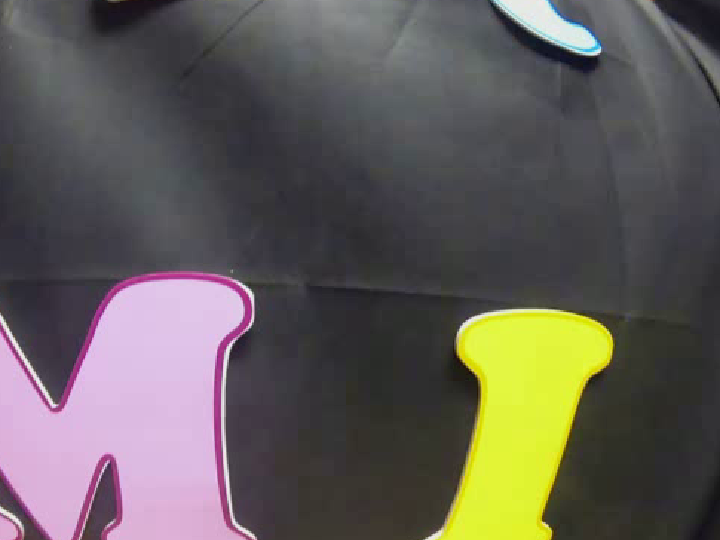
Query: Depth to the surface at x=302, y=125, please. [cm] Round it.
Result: 38 cm or so.
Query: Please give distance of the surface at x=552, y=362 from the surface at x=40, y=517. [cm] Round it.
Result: roughly 50 cm
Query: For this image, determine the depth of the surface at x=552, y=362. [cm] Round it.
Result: The depth is 39 cm.
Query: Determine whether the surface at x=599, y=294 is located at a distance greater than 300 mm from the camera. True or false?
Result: true
